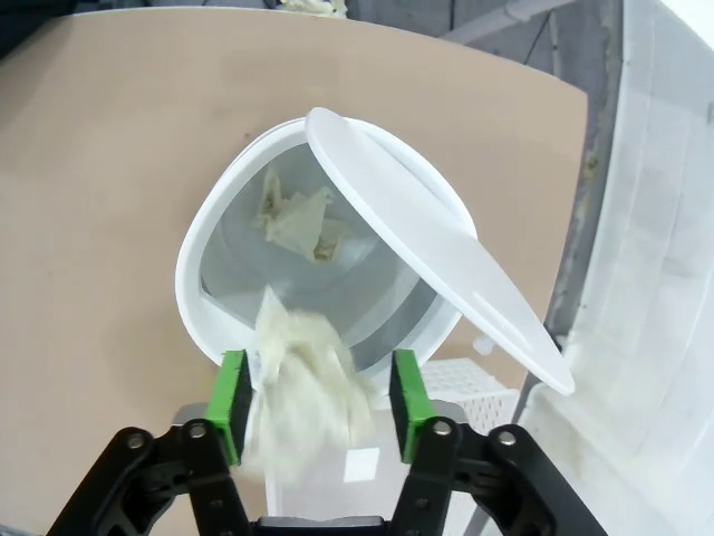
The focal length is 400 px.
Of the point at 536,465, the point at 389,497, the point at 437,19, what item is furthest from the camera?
the point at 437,19

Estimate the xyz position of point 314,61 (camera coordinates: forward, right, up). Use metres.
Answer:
(0.262, -0.031, 0.155)

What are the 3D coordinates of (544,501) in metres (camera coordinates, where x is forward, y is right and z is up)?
(0.073, 0.041, -0.049)

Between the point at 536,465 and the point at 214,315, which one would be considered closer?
the point at 536,465

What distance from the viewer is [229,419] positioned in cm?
10.4

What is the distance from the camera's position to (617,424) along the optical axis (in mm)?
1154

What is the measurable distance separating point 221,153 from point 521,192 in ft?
0.83

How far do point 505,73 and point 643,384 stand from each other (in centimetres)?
125.6

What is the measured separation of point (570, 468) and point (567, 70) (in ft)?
4.90

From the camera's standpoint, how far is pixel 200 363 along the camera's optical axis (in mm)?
324

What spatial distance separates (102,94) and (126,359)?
0.21 m

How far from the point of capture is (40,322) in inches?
10.79

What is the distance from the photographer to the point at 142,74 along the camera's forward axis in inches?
9.26

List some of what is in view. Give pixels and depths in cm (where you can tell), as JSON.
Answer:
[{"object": "paper wad", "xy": [302, 405]}, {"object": "round white bin", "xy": [199, 293], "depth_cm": 17.2}]

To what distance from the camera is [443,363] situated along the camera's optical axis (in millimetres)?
367

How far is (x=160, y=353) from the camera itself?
1.022ft

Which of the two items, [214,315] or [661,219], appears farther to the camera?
[661,219]

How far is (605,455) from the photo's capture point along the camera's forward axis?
1175 mm
